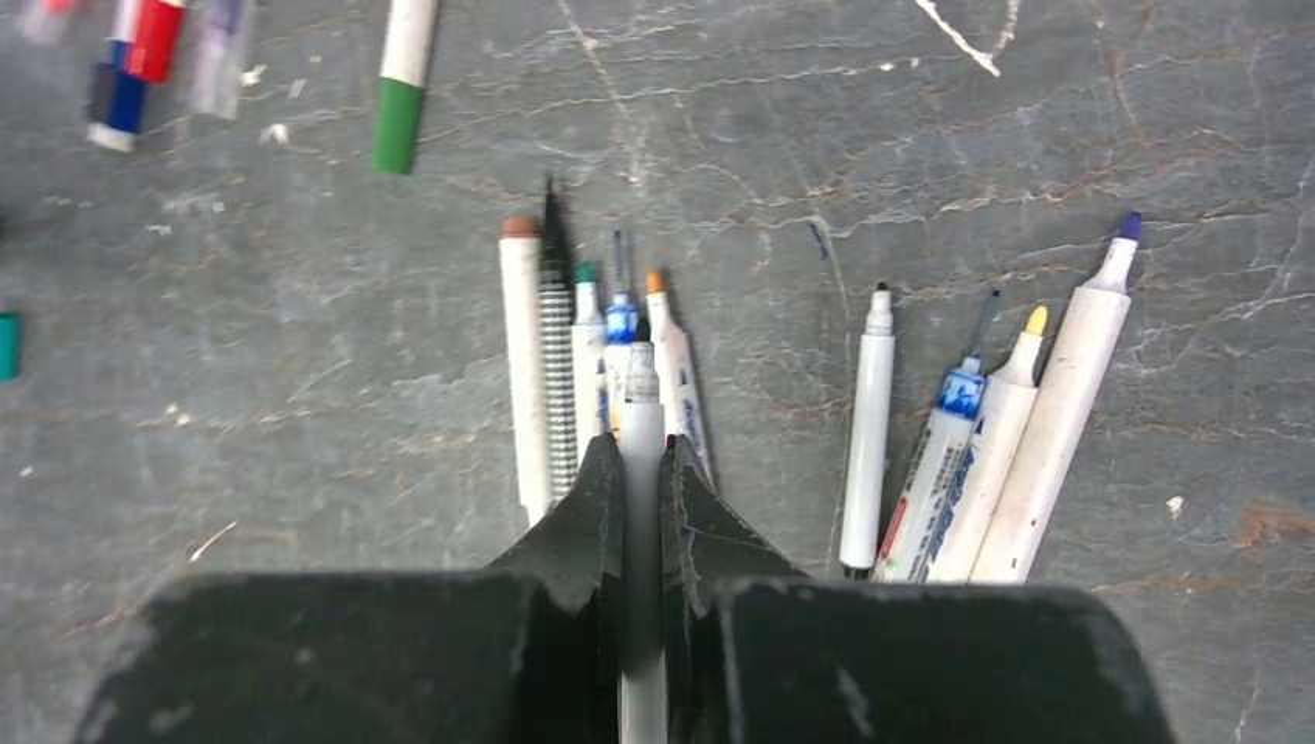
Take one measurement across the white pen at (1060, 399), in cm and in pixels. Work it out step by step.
True size ≈ 1.3 cm
Edges: (1039, 391), (1088, 410)
Size in the image = √((1088 - 1039)² + (410 - 391)²) = 53 px
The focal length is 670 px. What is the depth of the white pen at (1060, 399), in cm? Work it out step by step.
Depth = focal length · true size / size in the image = 670 · 1.3 / 53 = 16.4 cm
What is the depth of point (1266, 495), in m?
0.166
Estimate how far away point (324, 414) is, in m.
0.257
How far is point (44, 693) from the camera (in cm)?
33.3
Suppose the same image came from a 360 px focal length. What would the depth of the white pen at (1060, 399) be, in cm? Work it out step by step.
Depth = focal length · true size / size in the image = 360 · 1.3 / 53 = 8.8 cm
